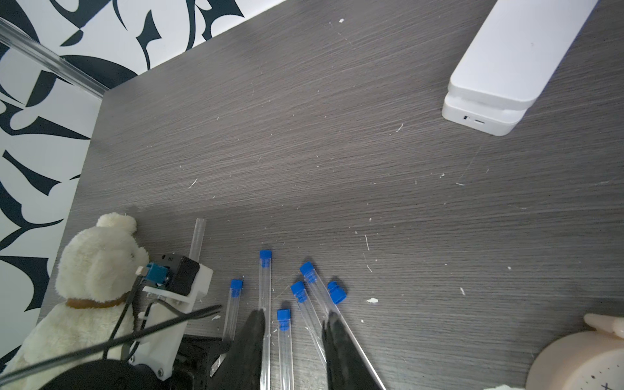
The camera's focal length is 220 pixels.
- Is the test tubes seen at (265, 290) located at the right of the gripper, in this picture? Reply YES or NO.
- NO.
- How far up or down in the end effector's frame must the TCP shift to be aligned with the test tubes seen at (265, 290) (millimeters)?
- Down 140 mm.
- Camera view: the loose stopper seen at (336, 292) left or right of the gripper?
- Right.
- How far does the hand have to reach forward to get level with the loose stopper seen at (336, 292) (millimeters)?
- Roughly 107 mm.
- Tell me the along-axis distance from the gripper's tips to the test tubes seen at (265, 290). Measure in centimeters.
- Roughly 14.0 cm.
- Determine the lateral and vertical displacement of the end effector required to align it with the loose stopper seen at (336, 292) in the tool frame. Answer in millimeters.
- Right 38 mm; down 105 mm.
